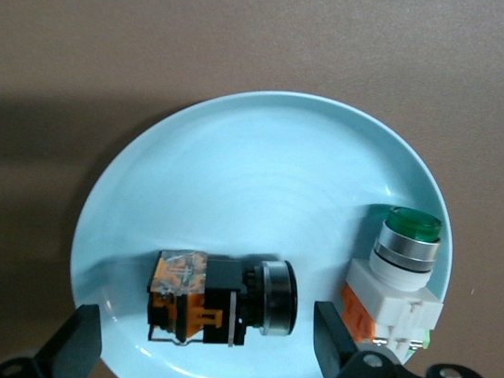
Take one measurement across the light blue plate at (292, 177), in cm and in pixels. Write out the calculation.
True size ≈ 17.9 cm
Opposite edges: (74, 242), (451, 242)
Size in the image = 451 - 74 = 377 px
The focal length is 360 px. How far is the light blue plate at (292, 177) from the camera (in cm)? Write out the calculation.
Depth = focal length × true size / size in the image = 360 × 17.9 / 377 = 17.1 cm
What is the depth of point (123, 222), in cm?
17.8
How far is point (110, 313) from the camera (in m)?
0.19
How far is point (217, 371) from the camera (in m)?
0.21
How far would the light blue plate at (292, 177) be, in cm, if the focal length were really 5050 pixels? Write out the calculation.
Depth = focal length × true size / size in the image = 5050 × 17.9 / 377 = 239.8 cm
